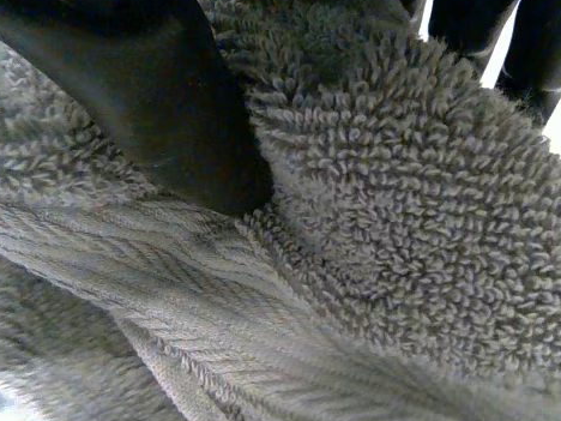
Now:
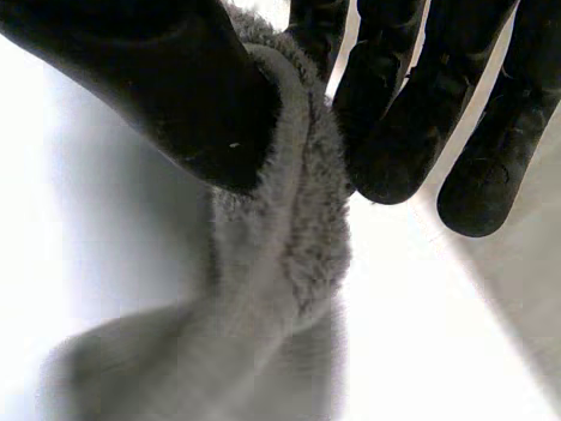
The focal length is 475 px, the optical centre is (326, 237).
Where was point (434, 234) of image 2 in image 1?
out of view
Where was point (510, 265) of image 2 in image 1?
out of view
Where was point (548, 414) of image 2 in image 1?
out of view
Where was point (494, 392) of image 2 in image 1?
out of view
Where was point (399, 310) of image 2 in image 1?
out of view
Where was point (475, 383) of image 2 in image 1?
out of view
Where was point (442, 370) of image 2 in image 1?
out of view
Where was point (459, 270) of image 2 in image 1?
out of view
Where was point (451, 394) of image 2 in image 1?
out of view
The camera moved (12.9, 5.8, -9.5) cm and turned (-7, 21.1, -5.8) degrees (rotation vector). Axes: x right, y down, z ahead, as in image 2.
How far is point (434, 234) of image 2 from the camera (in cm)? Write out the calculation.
Same point in image 1: out of view, so can't triangulate
Depth ≈ 62.1 cm
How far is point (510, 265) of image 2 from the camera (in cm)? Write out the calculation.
Same point in image 1: out of view, so can't triangulate
Depth ≈ 58.9 cm
